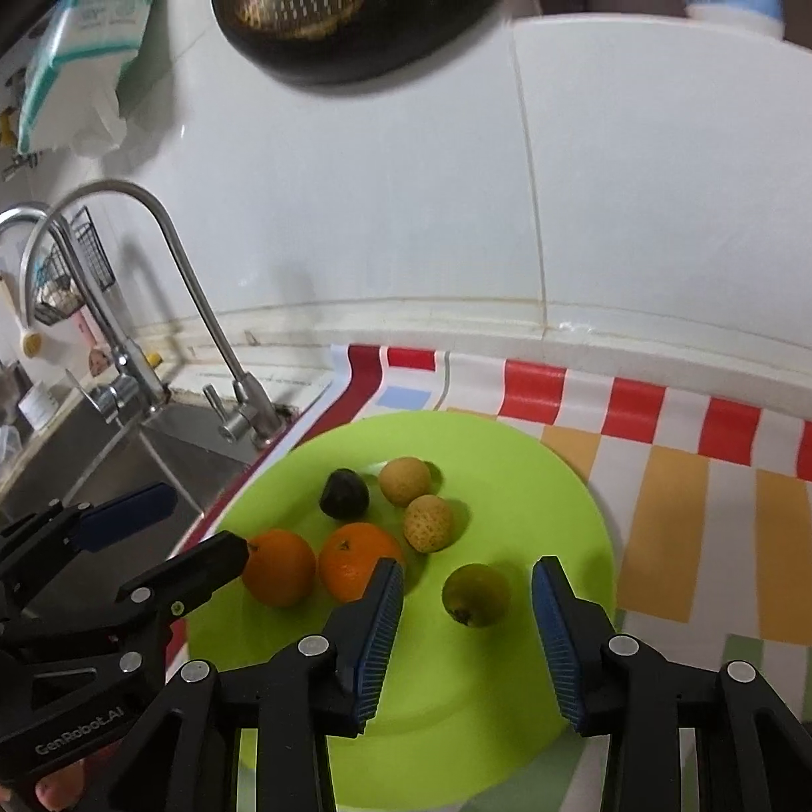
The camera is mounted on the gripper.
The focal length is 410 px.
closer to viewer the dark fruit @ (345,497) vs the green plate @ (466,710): the green plate
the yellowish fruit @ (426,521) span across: 23 mm
